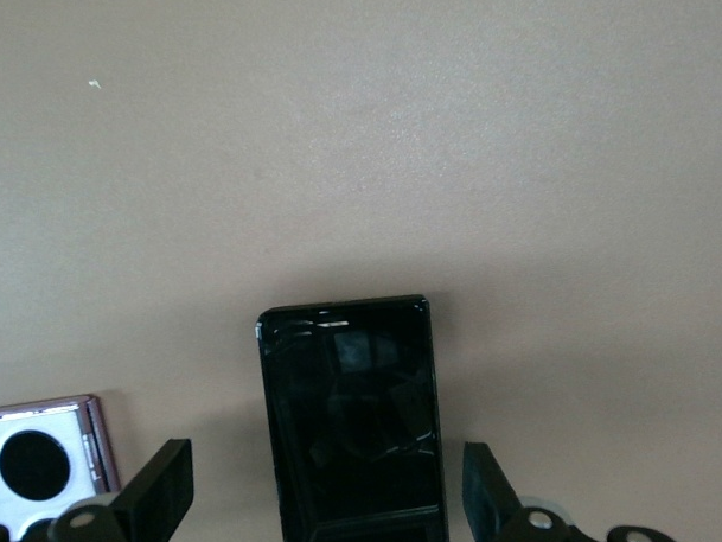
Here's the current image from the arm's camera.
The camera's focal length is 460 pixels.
point <314, 36> z-depth: 18 centimeters
point <293, 480> camera depth: 19 centimeters
point <664, 114> z-depth: 18 centimeters
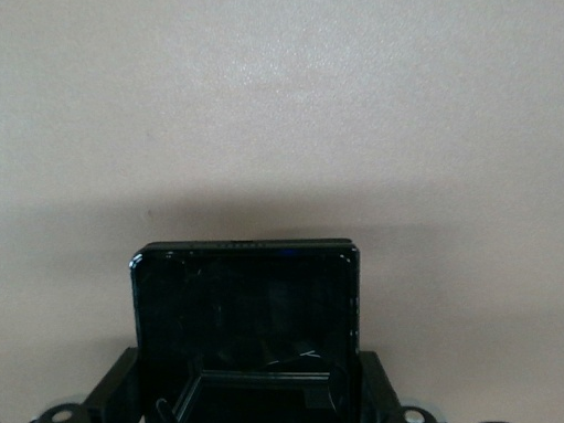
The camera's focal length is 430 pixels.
point <496, 32> z-depth: 17 centimeters
point <307, 399> camera depth: 13 centimeters
point <447, 292> z-depth: 18 centimeters
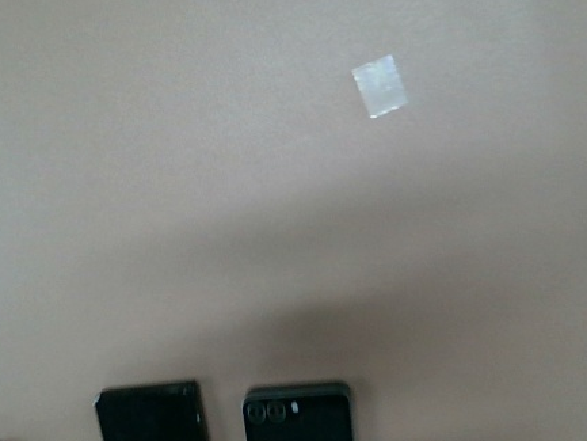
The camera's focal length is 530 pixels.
point <307, 217> z-depth: 33 centimeters
point <335, 145> camera depth: 32 centimeters
point <297, 280> z-depth: 33 centimeters
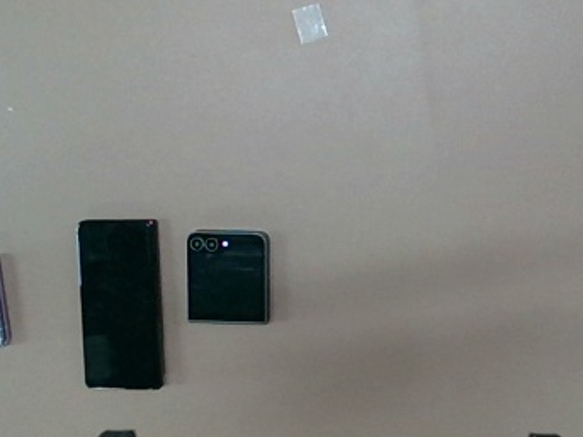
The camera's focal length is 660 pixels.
point <303, 148> z-depth: 59 centimeters
point <405, 352> camera depth: 60 centimeters
point <486, 162> z-depth: 56 centimeters
